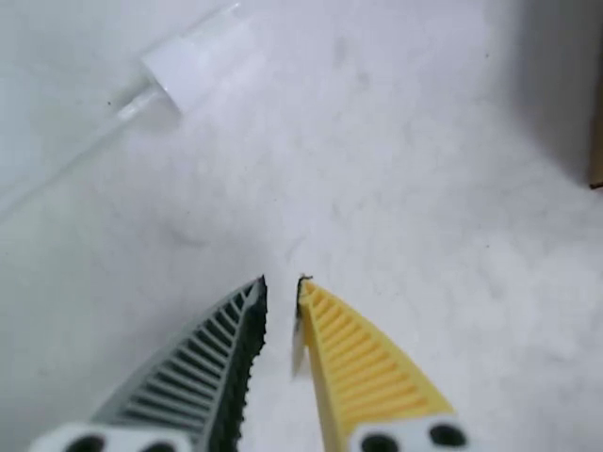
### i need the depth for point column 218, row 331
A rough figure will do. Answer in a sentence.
It's 10 cm away.

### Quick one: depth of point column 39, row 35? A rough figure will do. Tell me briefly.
Maybe 19 cm.

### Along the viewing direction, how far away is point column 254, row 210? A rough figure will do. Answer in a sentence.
It's 17 cm away.

